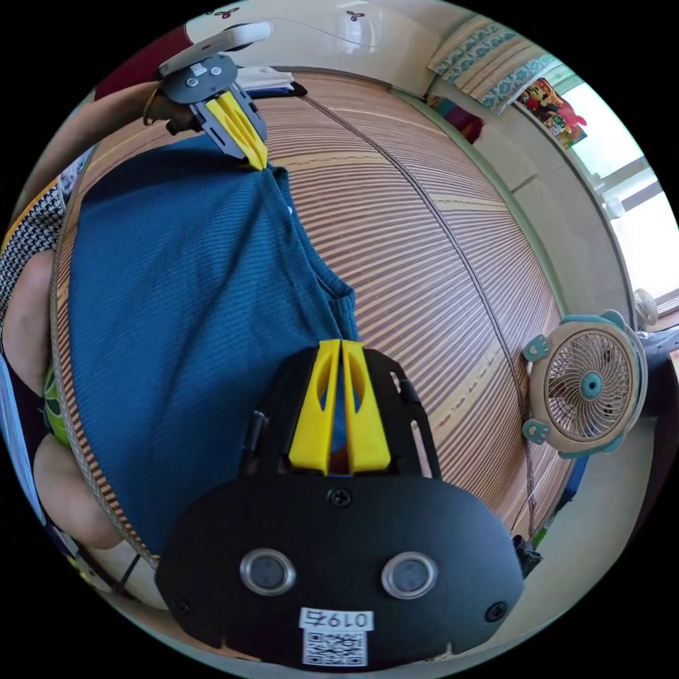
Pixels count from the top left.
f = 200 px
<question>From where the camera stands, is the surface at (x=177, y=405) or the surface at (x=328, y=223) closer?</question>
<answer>The surface at (x=177, y=405).</answer>
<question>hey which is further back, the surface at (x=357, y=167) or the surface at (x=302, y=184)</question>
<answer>The surface at (x=357, y=167).</answer>
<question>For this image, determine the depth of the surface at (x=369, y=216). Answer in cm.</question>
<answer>41.6 centimetres.</answer>
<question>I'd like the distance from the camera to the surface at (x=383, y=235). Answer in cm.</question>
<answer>41.9 centimetres.</answer>
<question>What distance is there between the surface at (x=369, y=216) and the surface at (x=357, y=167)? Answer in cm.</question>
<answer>21.6 centimetres.</answer>
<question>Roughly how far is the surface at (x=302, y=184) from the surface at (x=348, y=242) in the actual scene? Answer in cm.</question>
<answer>19.5 centimetres.</answer>
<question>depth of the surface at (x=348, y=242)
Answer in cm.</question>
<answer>38.3 centimetres.</answer>
